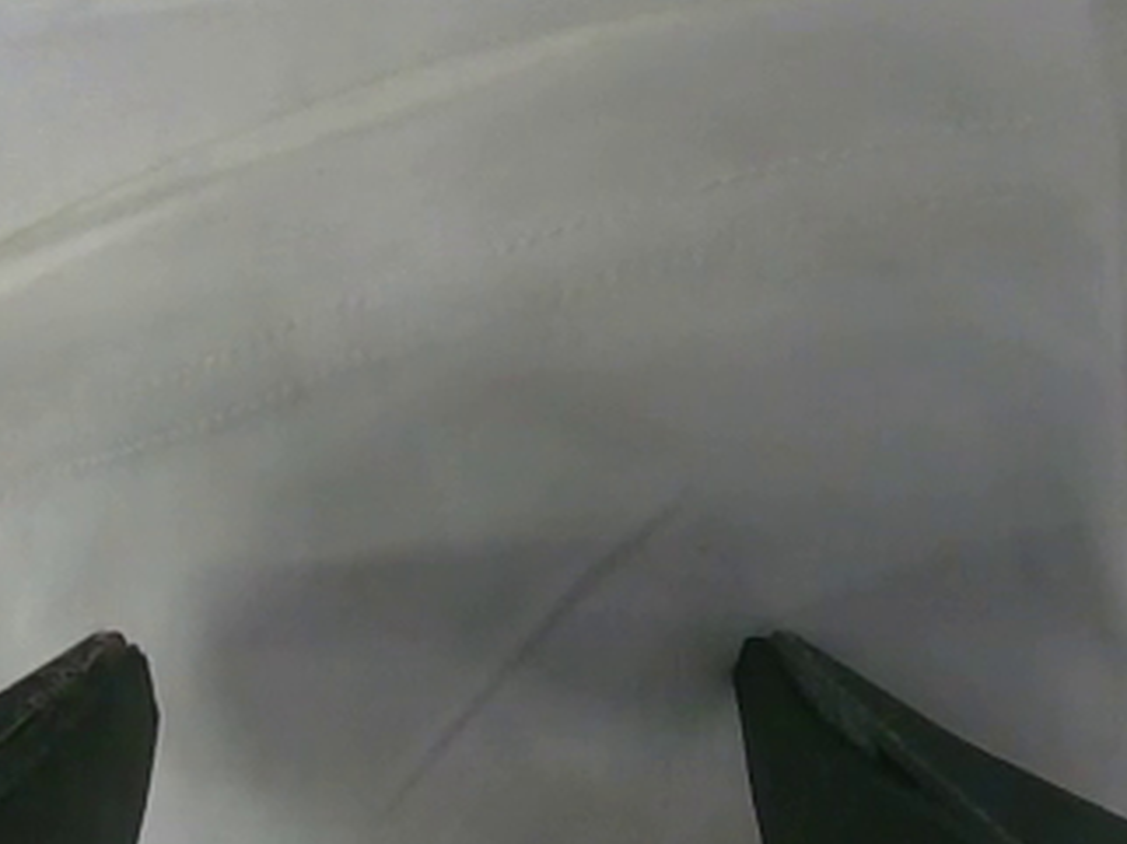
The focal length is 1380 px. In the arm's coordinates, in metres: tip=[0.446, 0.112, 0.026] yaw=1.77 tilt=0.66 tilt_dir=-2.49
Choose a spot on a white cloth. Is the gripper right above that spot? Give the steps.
White cloth: pixel (432, 183)
Where the gripper would land: (475, 629)
Error right in the picture ≈ -0.003 m
Error up in the picture ≈ 0.051 m
Picture right, in the arm's axes = (cos(yaw), sin(yaw)) = (cos(1.77), sin(1.77)) = (-0.198, 0.980)
Picture up, in the arm's axes = (-sin(yaw), cos(yaw)) = (-0.980, -0.198)
Move = error right · picture right + error up · picture up = -0.003 · (-0.198, 0.980) + 0.051 · (-0.980, -0.198) = (-0.049, -0.013) m
New position = tip + move = (0.446, 0.112) + (-0.049, -0.013) = (0.397, 0.099) m
Length of the move = √((-0.049)² + (-0.013)²) = 0.051 m
Lined up (within 0.02 m)? 0.051 ≥ 0.02, so no
